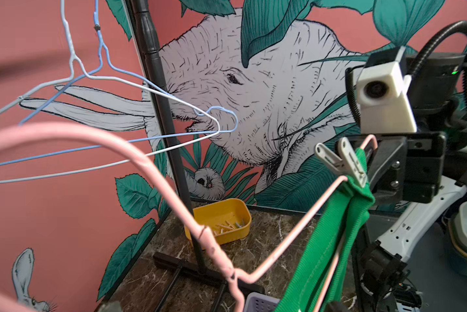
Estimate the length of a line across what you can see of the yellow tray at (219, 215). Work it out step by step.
True size ≈ 17.1 cm
Edges: (218, 201), (229, 242)
Apparent size = sqrt((229 - 218)^2 + (242 - 201)^2) = 42 px
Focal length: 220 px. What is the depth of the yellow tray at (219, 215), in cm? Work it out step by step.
Depth = focal length * true size / apparent size = 220 * 17.1 / 42 = 89.6 cm
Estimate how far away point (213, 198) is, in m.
1.08
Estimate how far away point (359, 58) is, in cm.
58.7
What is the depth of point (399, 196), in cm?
23.9
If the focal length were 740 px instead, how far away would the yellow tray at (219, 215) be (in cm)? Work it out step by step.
Depth = focal length * true size / apparent size = 740 * 17.1 / 42 = 301.3 cm
